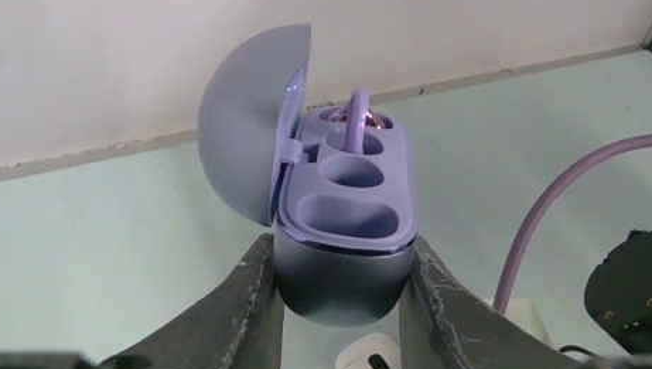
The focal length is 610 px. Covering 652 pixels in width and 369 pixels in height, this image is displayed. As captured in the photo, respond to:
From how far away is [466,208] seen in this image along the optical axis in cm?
62.1

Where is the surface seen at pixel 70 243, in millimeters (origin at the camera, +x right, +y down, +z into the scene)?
(-222, 51, 540)

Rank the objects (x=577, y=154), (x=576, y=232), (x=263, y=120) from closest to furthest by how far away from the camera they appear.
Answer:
(x=263, y=120), (x=576, y=232), (x=577, y=154)

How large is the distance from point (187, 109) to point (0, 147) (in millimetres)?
177

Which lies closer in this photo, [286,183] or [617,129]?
[286,183]

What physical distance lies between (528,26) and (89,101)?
53.3 centimetres

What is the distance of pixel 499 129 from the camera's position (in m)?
0.71

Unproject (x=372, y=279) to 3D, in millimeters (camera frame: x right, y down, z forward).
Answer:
(9, 18, 113)

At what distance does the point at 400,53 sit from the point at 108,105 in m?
0.33

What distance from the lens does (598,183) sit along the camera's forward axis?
67.2 centimetres

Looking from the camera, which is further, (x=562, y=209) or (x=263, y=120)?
(x=562, y=209)

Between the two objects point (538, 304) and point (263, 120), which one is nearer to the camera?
point (263, 120)

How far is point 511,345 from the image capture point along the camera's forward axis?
0.08 meters

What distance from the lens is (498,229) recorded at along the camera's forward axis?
606 millimetres

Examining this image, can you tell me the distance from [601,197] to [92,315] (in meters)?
0.52

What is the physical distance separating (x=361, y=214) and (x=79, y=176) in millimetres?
537

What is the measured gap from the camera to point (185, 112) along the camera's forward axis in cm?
64.5

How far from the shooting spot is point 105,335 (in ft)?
1.59

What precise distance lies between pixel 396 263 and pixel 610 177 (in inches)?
25.47

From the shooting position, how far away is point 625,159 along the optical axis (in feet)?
2.31

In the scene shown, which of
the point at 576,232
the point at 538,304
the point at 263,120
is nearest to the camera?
the point at 263,120

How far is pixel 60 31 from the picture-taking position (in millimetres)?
527

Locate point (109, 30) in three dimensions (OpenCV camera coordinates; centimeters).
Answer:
(-19.1, -13.7, 54.5)
